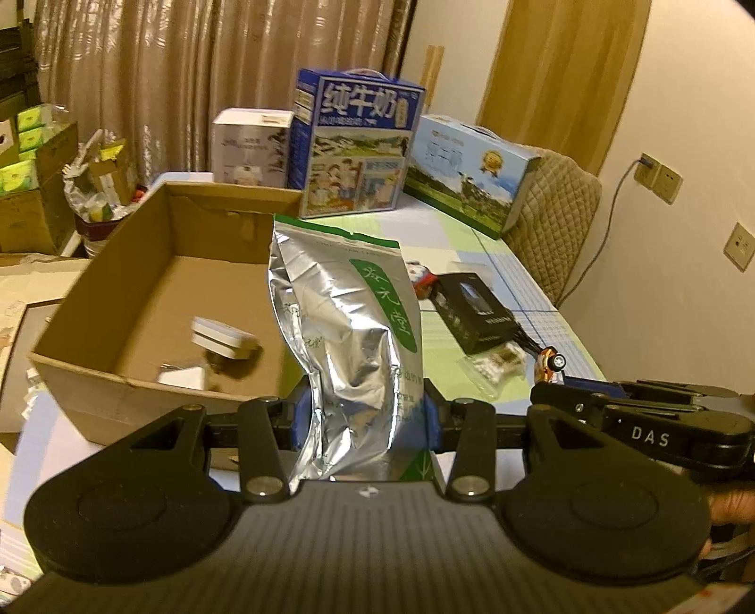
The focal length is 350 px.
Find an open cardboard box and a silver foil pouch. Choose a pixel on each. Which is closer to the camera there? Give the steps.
Open cardboard box: at (156, 284), depth ≈ 44.4 cm
Silver foil pouch: at (345, 331), depth ≈ 13.8 cm
Depths: 13.8 < 44.4
Answer: silver foil pouch
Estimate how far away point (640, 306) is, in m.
0.816
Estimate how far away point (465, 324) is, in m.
0.466
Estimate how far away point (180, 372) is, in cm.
30.4
